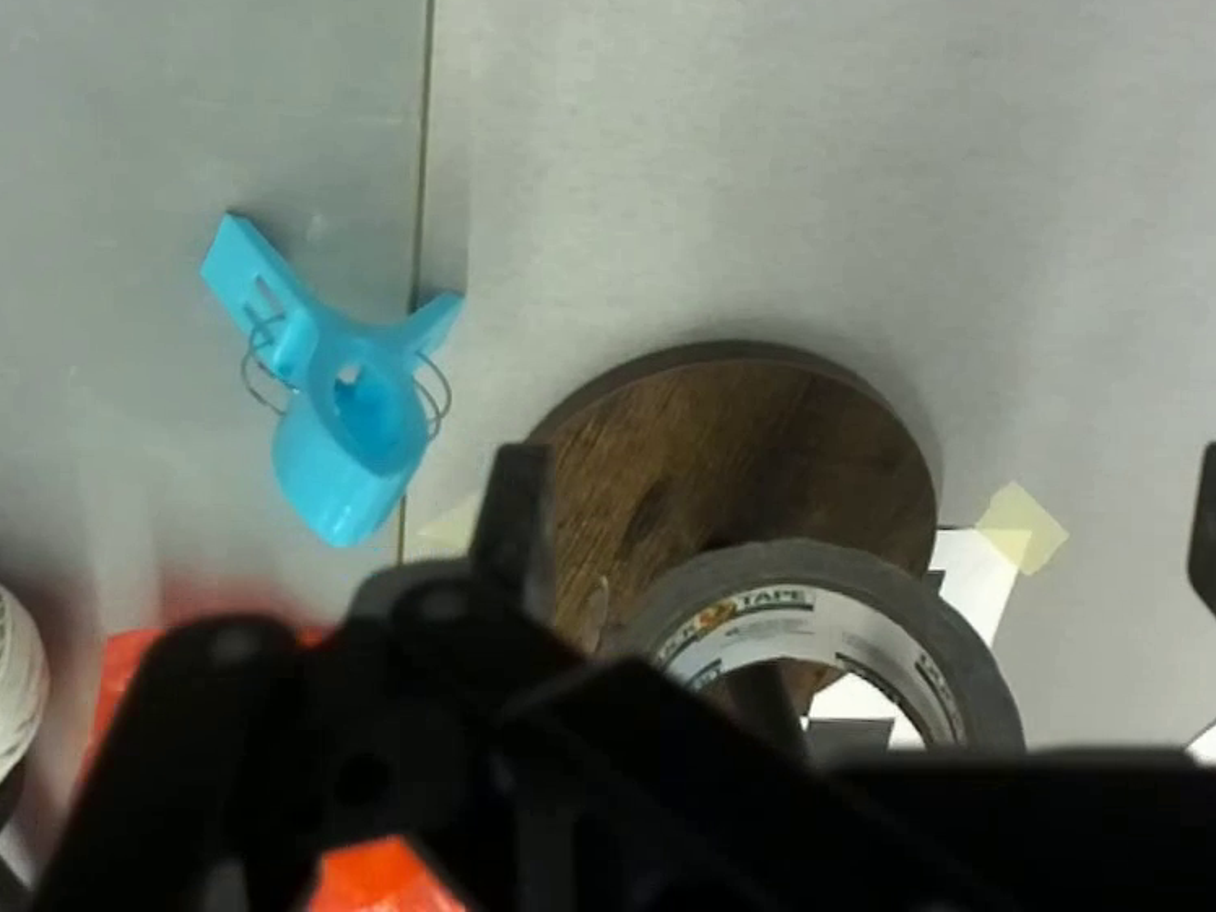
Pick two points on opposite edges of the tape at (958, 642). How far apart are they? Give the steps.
True size ≈ 8.4 cm
Opposite edges: (651, 589), (1002, 674)
Apparent size = sqrt((1002 - 651)^2 + (674 - 589)^2) = 361 px
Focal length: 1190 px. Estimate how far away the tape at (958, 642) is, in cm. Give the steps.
Depth = focal length * true size / apparent size = 1190 * 8.4 / 361 = 27.7 cm
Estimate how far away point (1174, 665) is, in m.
0.528
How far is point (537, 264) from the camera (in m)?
0.387
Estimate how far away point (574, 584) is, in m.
0.439
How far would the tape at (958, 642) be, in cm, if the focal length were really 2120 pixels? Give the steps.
Depth = focal length * true size / apparent size = 2120 * 8.4 / 361 = 49.3 cm
